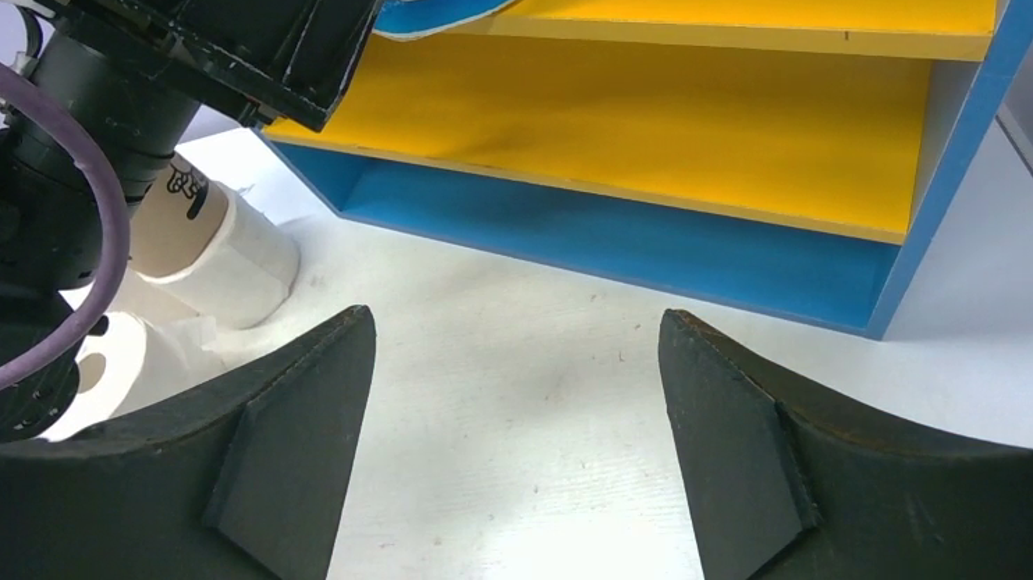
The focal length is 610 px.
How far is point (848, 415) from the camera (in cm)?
8.2
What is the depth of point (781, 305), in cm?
44.7
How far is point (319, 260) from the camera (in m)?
0.617
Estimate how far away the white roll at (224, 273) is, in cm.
54.7
